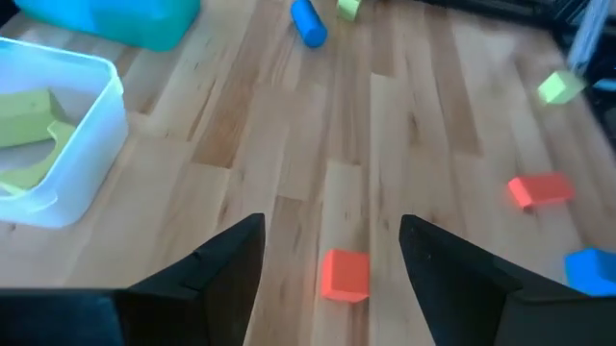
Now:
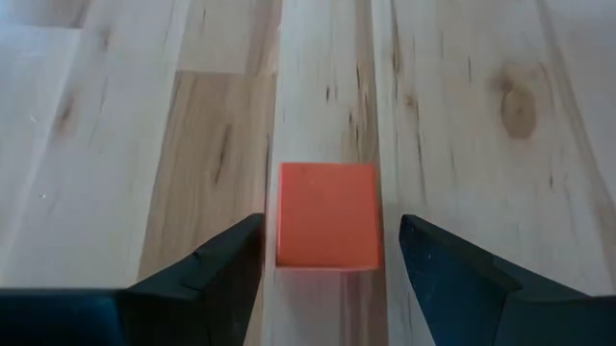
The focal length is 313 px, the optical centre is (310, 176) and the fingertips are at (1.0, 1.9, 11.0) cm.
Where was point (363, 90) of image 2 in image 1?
[363, 216]
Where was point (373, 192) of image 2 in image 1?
[367, 265]
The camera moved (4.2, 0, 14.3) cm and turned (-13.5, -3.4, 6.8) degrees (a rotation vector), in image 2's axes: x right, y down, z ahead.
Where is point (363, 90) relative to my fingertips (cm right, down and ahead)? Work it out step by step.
Match in image 1: (363, 216)
Lens distortion: small
Corrected for the turn = (363, 216) rotated by (13.5, 3.4, -6.8) degrees = (382, 134)
Parallax in y = 134 - 90 = 44 px
Pixels from centre = 134 - 176 = -42 px
Depth = (focal length * move down - pixels from centre * move ahead) / parallax = (313 * 0 - (-42) * 14.3) / 44 = (0 - (-600.6)) / 44 = 600.6 / 44 = 13.7 cm
Right of the camera = (x - centre x) * depth / focal length = (363 - 310) * 13.7 / 313 = 2.3 cm
Down from the camera = (y - centre y) * depth / focal length = (90 - 176) * 13.7 / 313 = -3.8 cm
Offset = (right, down, depth) - fingertips = (2.3, -3.8, 13.7) - (1.0, 1.9, 11.0) = (1.3, -5.7, 2.7) cm
If I closed now, would that point be between the fingertips? no
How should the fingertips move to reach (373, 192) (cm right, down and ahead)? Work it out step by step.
Match in image 1: (367, 265)
Lens distortion: small
Corrected for the turn = (367, 265) rotated by (13.5, 3.4, -6.8) degrees = (390, 182)
Parallax in x = 390 - 373 = 17 px
Pixels from centre = 390 - 310 = 80 px
Depth = (focal length * move right - pixels from centre * move ahead) / parallax = (313 * 4.2 - 80 * 14.3) / 17 = (1314.6 - 1144) / 17 = 170.6 / 17 = 10.0 cm
Right of the camera = (x - centre x) * depth / focal length = (373 - 310) * 10.0 / 313 = 2.0 cm
Down from the camera = (y - centre y) * depth / focal length = (192 - 176) * 10.0 / 313 = 0.5 cm
Offset = (right, down, depth) - fingertips = (2.0, 0.5, 10.0) - (1.0, 1.9, 11.0) = (1.0, -1.4, -1.0) cm
If I closed now, would that point be between the fingertips? maybe
